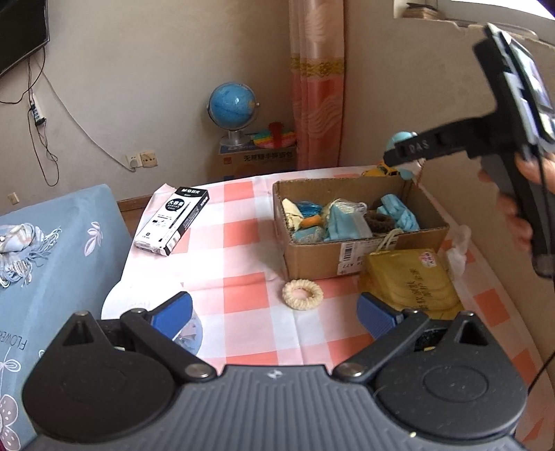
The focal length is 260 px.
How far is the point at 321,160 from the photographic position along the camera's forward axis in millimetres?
937

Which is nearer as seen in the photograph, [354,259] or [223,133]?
[354,259]

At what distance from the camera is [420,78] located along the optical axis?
0.41 m

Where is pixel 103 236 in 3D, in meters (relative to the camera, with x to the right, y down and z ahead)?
(-0.558, 0.010, 0.713)

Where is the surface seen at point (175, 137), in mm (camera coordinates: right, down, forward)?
(-503, -490, 1181)

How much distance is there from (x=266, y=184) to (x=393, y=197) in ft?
0.79

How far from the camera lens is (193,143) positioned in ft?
4.01

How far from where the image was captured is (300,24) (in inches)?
24.62

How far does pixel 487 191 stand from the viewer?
1.031ft

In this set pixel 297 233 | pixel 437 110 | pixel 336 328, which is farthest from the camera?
pixel 437 110

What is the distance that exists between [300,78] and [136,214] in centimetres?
116.6

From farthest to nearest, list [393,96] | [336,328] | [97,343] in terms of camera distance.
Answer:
[393,96]
[336,328]
[97,343]

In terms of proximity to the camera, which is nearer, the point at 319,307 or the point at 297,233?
the point at 319,307

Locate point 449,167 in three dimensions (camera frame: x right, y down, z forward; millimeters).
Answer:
(334, -127, 399)

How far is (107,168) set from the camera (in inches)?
47.21

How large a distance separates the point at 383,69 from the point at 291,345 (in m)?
0.67

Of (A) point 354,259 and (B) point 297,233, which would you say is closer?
(A) point 354,259

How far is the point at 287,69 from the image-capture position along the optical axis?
1.05 m

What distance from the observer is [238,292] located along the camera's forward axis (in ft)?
1.05

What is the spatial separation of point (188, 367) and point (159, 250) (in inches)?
13.43

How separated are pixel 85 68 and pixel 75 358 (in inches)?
56.21

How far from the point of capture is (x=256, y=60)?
1002mm

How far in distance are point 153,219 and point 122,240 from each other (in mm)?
540
